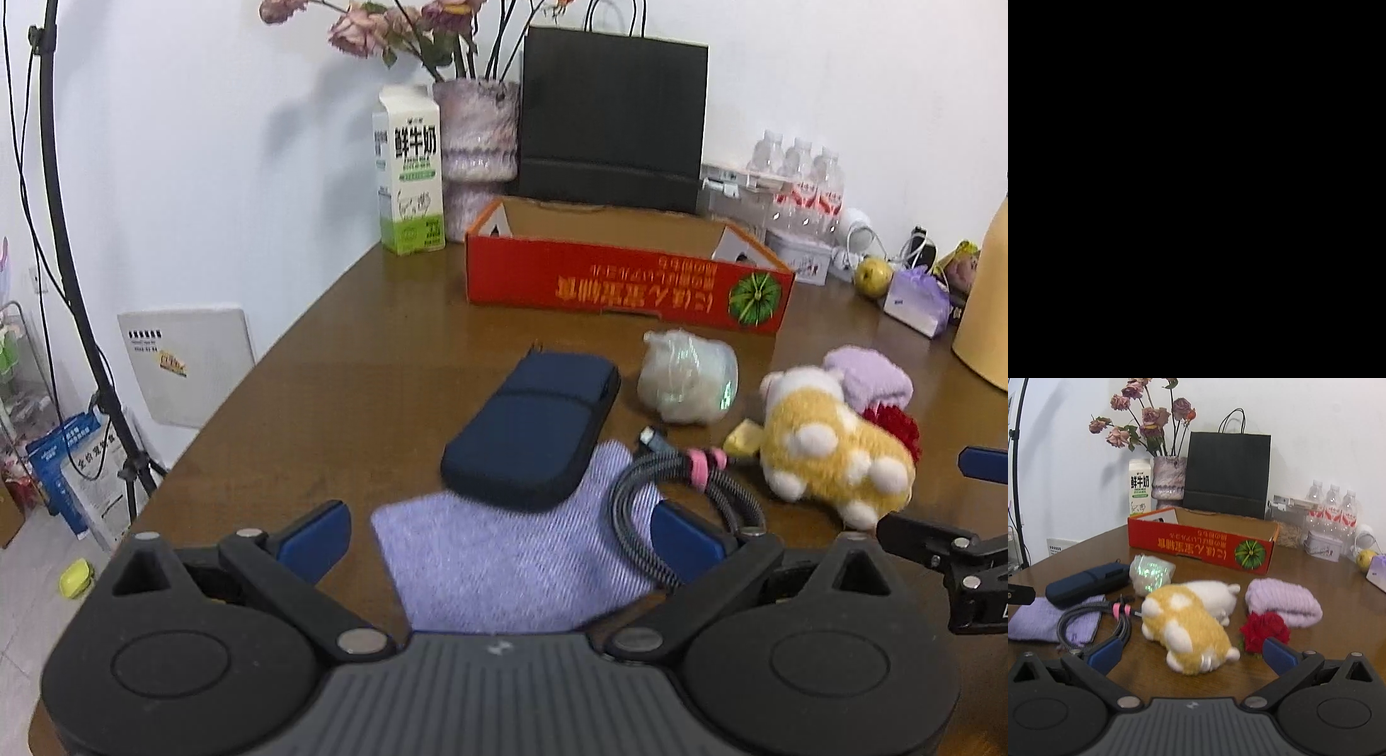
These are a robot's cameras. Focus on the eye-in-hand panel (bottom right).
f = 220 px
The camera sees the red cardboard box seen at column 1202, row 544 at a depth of 43 centimeters.
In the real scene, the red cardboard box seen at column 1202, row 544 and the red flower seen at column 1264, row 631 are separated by 26 centimeters, point to point.
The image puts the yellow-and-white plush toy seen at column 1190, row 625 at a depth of 17 centimeters.
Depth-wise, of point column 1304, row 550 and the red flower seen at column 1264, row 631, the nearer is the red flower seen at column 1264, row 631.
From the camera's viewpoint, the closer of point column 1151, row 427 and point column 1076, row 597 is point column 1076, row 597.
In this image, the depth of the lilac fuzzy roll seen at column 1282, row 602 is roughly 25 centimeters.
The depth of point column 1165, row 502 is 68 centimeters.
